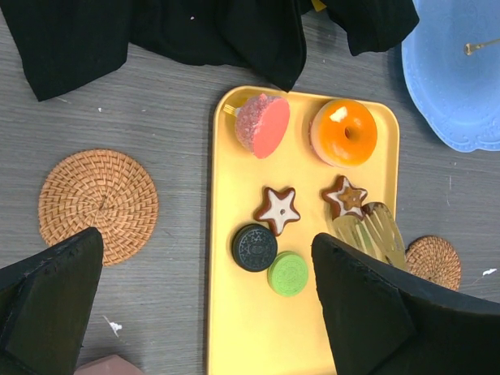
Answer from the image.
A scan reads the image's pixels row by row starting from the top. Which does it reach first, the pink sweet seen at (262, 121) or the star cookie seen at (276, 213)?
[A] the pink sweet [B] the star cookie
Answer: A
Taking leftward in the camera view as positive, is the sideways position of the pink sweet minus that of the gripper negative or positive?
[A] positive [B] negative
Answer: B
